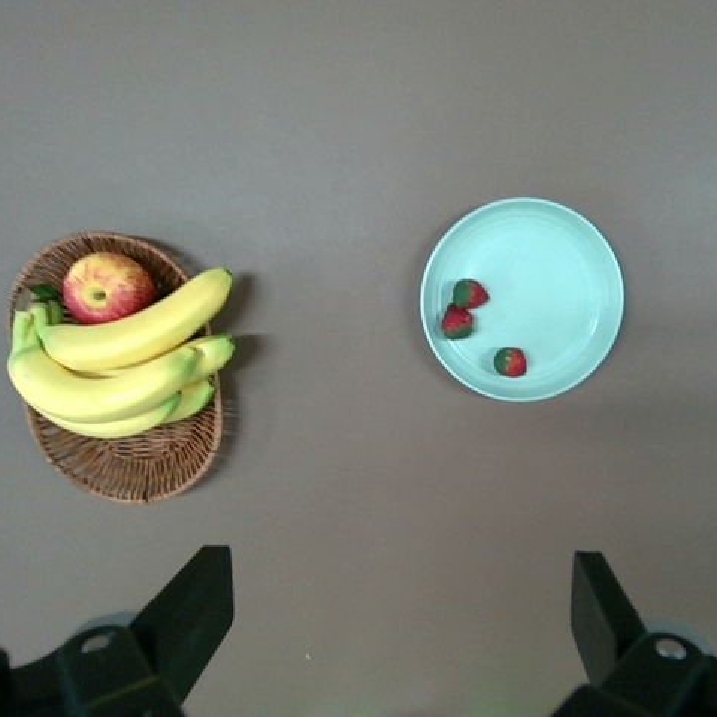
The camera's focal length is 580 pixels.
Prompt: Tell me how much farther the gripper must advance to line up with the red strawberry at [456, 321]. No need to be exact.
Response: ~41 centimeters

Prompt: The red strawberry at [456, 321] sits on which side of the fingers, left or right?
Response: right

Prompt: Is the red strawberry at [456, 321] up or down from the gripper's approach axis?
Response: up

